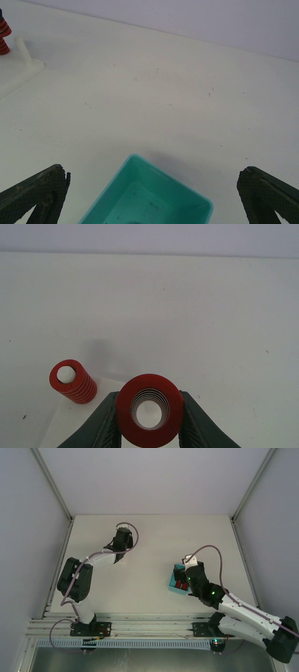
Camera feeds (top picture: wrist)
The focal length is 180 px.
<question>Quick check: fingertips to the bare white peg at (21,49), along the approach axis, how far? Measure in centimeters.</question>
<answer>Close to 34.3 centimeters.</answer>
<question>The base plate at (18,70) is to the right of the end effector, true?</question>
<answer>No.</answer>
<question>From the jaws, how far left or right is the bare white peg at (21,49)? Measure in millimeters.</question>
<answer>About 281 millimeters left.</answer>
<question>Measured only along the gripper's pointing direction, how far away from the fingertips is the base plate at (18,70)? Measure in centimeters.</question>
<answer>Roughly 31.2 centimeters ahead of the tips.</answer>
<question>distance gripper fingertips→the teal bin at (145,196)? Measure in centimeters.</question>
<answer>Roughly 18.2 centimeters.</answer>
